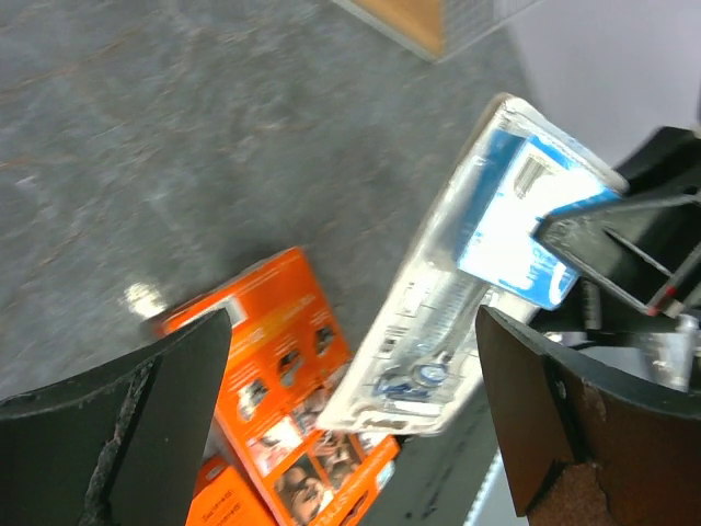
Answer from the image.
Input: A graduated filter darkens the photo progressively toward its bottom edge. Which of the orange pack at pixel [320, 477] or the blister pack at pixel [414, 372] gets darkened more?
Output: The orange pack
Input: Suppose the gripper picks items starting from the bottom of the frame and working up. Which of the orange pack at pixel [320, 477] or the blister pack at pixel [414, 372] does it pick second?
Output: The blister pack
